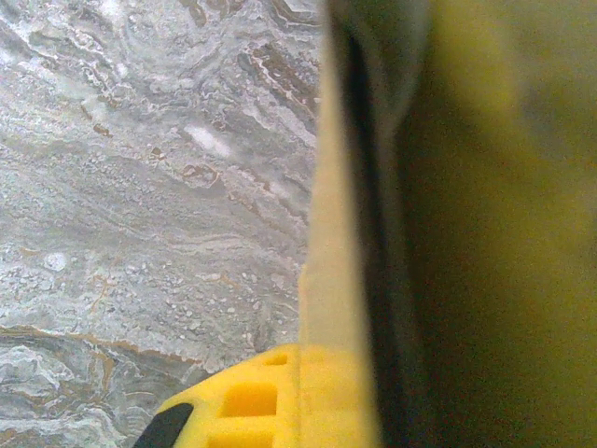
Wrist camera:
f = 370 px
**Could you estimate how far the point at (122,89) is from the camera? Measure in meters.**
0.234 m

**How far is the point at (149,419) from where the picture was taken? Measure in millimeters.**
195 mm

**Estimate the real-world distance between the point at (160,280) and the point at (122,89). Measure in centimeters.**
12.6 cm

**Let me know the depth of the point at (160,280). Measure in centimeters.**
21.4 cm

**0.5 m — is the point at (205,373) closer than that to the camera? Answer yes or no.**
Yes

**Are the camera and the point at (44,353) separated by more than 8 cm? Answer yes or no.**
Yes

